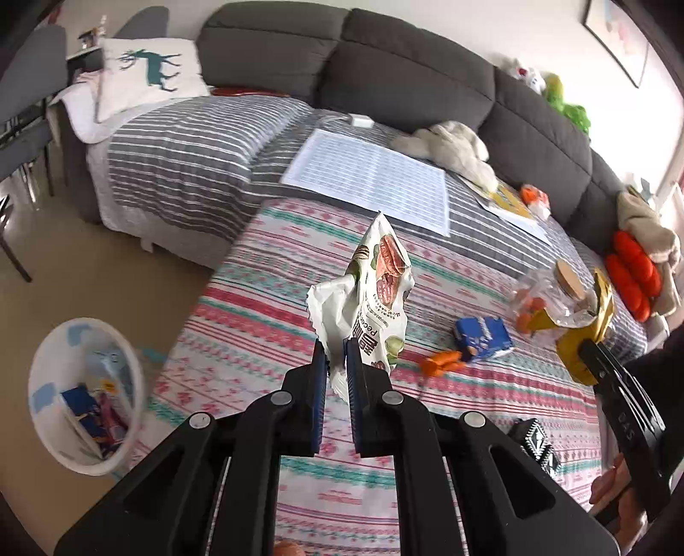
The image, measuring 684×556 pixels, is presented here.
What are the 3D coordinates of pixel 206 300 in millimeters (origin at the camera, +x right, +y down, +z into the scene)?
(-150, 20, 278)

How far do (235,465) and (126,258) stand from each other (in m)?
0.835

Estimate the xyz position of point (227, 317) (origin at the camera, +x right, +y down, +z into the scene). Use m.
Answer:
(-0.120, 0.038, 0.269)

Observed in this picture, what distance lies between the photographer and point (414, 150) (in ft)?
1.846

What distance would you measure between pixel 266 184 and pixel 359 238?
18.9 centimetres

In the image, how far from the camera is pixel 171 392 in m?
0.202

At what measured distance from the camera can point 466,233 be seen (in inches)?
17.49

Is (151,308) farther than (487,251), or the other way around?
(151,308)

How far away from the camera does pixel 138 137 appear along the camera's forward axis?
0.397 meters

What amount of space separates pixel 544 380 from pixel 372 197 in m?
0.434

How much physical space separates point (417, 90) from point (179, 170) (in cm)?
73.8

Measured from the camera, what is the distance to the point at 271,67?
0.652 metres

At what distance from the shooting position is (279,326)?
0.279m

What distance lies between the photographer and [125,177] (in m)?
0.439

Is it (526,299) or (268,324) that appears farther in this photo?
(526,299)

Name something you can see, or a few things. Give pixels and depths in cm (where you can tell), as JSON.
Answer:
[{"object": "blue snack packet", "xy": [483, 337], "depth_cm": 31.3}, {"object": "white trash bin", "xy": [86, 393]}, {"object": "white snack wrapper", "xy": [376, 294], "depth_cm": 14.6}, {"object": "patterned tablecloth", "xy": [265, 324], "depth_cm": 27.5}, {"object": "printed sheet", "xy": [372, 180], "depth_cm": 44.1}, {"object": "orange wrapper", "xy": [440, 363], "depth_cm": 28.3}]

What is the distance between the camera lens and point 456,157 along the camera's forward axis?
529 millimetres

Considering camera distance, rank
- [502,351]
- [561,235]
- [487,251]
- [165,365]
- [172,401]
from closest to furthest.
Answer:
[172,401] < [165,365] < [502,351] < [487,251] < [561,235]
